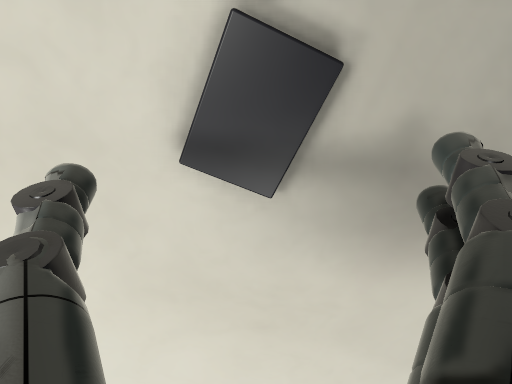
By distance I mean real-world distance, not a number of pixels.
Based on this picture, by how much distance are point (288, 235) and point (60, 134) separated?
186mm

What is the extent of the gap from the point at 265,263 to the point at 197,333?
0.395 ft

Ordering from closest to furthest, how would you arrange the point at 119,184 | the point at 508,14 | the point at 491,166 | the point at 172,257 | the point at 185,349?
1. the point at 491,166
2. the point at 508,14
3. the point at 119,184
4. the point at 172,257
5. the point at 185,349

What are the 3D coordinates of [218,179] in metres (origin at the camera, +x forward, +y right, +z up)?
(0.238, -0.028, 0.009)

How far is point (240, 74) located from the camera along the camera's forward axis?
18.4 cm

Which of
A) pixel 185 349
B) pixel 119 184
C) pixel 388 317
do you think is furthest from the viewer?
pixel 185 349

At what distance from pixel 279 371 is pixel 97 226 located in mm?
256

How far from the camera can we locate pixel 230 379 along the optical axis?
1.216ft

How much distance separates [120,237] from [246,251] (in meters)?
0.107

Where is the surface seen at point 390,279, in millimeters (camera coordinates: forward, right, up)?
(285, 121, -79)

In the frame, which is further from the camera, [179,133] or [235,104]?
[179,133]

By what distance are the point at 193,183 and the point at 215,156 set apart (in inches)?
1.59

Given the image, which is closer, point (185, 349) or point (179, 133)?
point (179, 133)

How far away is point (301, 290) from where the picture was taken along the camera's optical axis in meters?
0.295

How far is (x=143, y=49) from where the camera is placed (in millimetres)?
194

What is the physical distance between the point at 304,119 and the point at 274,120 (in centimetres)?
1.9

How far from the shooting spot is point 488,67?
0.195 metres

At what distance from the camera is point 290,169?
0.233m

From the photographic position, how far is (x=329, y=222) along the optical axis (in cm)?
25.6

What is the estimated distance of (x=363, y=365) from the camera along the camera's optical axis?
1.152ft

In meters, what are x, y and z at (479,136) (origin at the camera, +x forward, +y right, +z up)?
(0.217, 0.153, 0.038)

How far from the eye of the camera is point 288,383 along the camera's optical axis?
372 mm

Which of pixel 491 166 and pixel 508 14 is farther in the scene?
pixel 508 14
